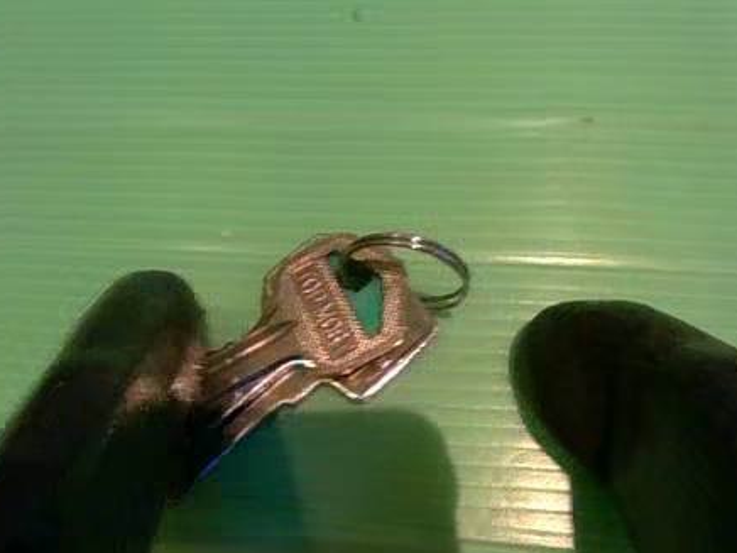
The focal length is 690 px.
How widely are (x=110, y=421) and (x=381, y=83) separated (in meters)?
0.089

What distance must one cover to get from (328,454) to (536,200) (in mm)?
55

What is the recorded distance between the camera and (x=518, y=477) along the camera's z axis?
100mm

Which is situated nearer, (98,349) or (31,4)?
(98,349)

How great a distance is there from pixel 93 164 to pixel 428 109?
2.54 inches

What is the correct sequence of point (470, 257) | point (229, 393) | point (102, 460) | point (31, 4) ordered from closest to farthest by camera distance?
1. point (102, 460)
2. point (229, 393)
3. point (470, 257)
4. point (31, 4)

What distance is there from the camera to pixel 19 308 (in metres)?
0.117

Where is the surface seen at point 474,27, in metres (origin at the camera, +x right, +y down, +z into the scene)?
(0.020, -0.048, 0.134)

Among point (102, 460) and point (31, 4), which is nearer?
point (102, 460)

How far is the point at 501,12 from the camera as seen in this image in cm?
13.5

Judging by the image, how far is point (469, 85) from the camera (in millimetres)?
129

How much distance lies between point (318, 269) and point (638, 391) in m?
0.048

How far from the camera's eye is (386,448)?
0.103m

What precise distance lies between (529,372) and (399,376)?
0.77 inches

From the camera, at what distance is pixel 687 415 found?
0.077 m

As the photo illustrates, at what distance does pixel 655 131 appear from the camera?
0.404 feet

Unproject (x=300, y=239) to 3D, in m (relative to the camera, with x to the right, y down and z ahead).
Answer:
(-0.012, -0.006, 0.119)

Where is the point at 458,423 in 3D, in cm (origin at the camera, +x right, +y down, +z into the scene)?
(1.3, 2.2, 10.4)

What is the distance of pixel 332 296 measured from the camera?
0.105 meters

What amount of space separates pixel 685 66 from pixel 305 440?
0.311 ft

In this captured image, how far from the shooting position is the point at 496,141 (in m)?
0.124

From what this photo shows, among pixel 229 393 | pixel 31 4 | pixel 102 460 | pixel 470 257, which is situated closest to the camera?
pixel 102 460

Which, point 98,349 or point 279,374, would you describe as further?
point 279,374
